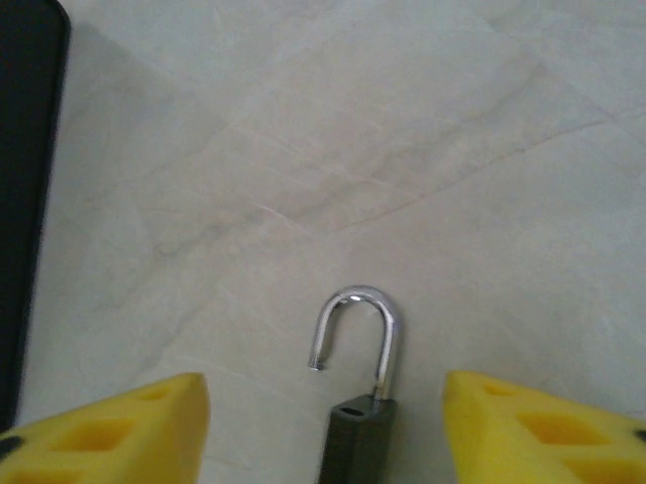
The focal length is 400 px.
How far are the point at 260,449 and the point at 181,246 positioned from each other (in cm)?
8.2

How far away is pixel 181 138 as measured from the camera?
0.174m

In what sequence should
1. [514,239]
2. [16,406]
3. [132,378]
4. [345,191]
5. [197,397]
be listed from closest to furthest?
[197,397], [514,239], [345,191], [132,378], [16,406]

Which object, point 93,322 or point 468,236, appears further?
point 93,322

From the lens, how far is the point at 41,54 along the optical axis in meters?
0.213

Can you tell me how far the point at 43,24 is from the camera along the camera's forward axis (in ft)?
0.706

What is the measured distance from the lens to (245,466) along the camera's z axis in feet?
0.424

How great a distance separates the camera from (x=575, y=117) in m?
0.109

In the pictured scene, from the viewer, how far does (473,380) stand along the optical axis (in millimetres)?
81

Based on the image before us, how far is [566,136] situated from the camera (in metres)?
0.109

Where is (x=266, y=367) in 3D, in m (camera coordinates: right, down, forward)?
(-0.017, 0.042, 0.133)

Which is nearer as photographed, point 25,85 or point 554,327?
point 554,327

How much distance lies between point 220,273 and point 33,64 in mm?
167

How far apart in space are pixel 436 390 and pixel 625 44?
108 millimetres

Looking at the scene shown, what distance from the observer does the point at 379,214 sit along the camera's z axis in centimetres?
12.8

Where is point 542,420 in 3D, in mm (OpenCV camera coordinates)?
(40, 31, 69)

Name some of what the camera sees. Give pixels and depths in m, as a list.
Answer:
- padlock (355, 435): 0.088 m
- pale marbled bench (404, 151): 0.129 m

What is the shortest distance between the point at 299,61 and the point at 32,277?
16.8 centimetres
